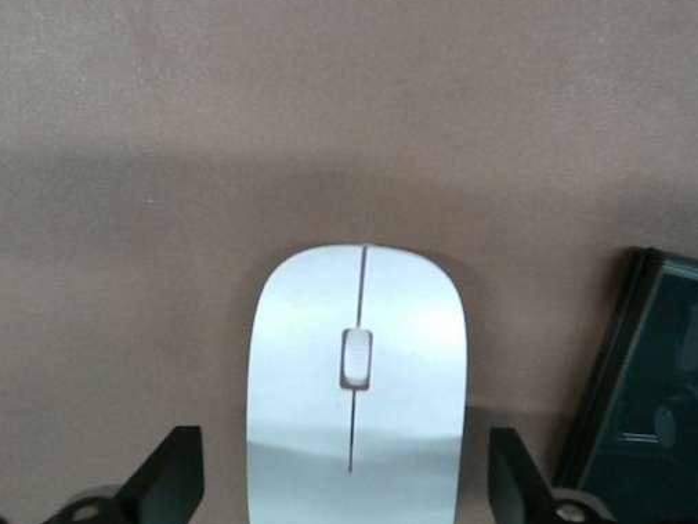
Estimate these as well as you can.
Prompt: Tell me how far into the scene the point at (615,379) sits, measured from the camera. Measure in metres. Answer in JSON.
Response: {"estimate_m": 0.134}

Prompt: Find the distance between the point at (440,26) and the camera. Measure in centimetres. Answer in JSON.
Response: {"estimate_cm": 13.4}

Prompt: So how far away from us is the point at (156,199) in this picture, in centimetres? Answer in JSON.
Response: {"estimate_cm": 15.2}

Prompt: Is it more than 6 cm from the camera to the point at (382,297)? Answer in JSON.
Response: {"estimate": true}

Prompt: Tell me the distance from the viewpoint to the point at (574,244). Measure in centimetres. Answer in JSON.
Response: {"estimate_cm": 14.0}

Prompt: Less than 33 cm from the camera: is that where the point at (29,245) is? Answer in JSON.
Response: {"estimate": true}

